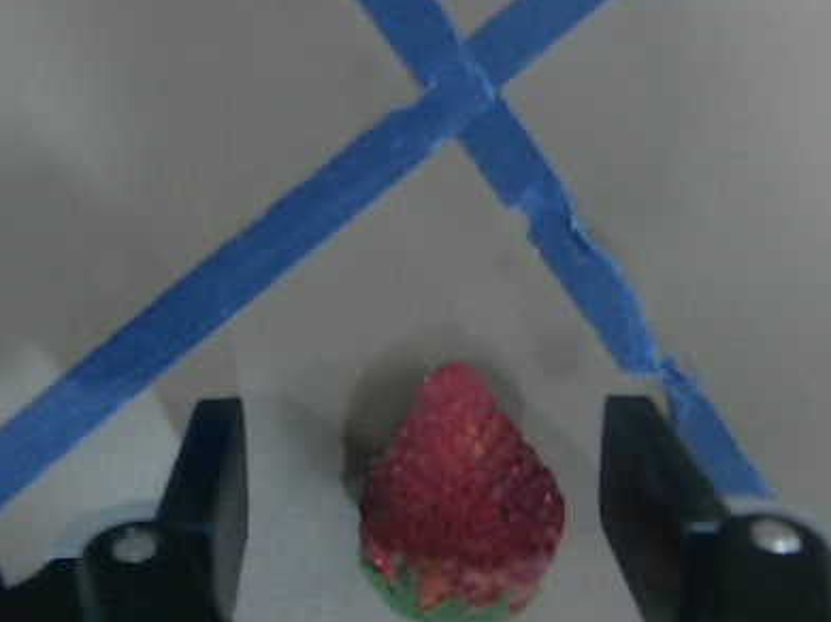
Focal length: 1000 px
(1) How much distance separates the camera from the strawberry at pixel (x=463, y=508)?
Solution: 14.3 cm
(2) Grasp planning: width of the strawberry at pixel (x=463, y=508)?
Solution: 2.9 cm
